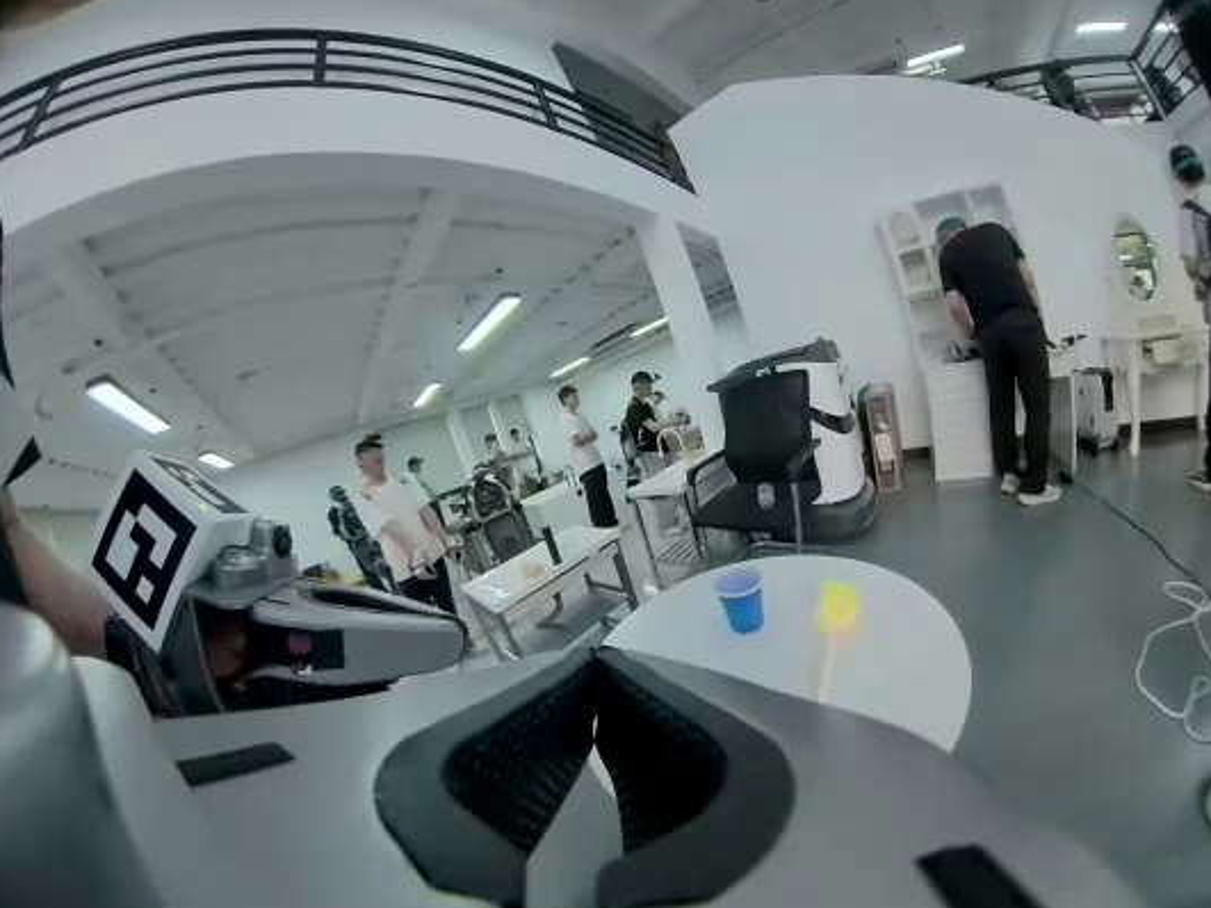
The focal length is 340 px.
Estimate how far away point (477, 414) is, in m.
4.964
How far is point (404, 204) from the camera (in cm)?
151.9
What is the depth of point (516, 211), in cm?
200.2
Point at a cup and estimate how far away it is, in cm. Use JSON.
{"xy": [740, 603], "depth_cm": 43.5}
